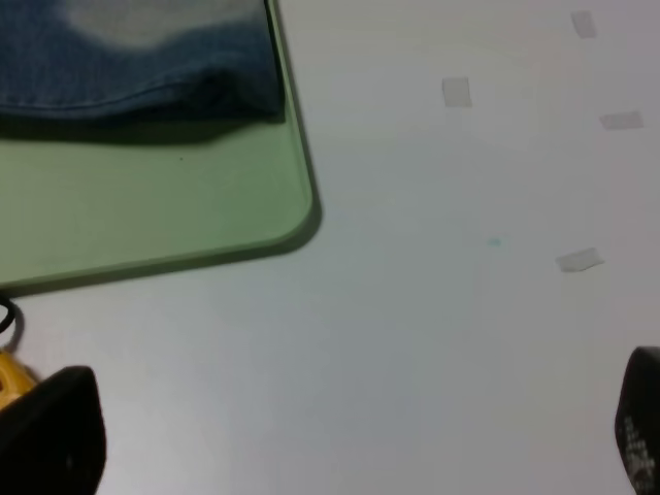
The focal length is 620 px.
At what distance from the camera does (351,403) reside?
29.2 cm

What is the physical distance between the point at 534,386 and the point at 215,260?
17.3cm

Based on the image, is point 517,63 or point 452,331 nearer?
point 452,331

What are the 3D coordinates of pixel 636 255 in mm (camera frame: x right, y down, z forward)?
(161, 2, 338)

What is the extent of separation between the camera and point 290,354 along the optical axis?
0.999 feet

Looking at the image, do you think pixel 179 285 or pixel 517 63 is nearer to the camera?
pixel 179 285

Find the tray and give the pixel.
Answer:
(154, 206)

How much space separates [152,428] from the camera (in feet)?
0.363

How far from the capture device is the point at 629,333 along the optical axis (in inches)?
12.38

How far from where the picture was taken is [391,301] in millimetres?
321

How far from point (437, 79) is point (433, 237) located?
123 mm

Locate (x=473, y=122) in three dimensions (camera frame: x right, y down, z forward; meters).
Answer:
(0.086, -0.079, 0.388)

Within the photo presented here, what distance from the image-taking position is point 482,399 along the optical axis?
0.294m

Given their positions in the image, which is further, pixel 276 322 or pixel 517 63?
pixel 517 63

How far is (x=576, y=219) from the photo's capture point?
1.144ft

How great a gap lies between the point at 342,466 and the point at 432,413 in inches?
1.89

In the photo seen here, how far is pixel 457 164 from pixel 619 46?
0.507ft

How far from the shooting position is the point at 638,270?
0.333 metres
